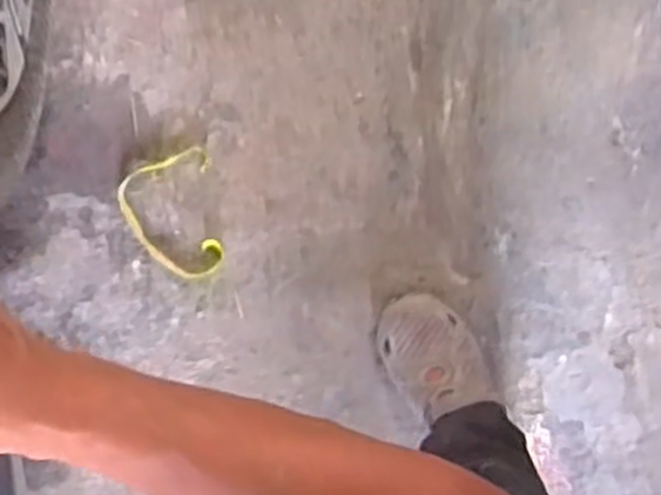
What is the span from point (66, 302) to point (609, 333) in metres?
0.70

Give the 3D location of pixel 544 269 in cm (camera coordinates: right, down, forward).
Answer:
(27.6, 2.8, 117.0)

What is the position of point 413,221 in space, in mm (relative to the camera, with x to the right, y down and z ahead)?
(108, -34, 1176)

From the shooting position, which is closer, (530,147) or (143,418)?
(143,418)

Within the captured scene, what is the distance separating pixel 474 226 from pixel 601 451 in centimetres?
34.1

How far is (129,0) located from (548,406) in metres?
0.75

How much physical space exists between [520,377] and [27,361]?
89.5 centimetres

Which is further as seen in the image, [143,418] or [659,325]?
[659,325]

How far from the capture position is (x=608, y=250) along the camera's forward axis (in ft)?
3.87

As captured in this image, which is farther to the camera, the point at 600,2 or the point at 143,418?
the point at 600,2

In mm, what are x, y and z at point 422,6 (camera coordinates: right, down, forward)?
(118, -310, 1176)

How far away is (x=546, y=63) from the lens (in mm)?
1162

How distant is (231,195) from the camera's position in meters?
1.16

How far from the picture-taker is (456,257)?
1173 millimetres

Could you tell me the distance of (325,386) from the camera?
1.18m

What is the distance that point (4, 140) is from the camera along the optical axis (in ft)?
2.87

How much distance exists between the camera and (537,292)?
117.5 cm

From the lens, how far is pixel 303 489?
39.1cm

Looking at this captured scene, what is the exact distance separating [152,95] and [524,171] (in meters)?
0.48

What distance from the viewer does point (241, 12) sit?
3.764 feet

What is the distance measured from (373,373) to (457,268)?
0.569 ft
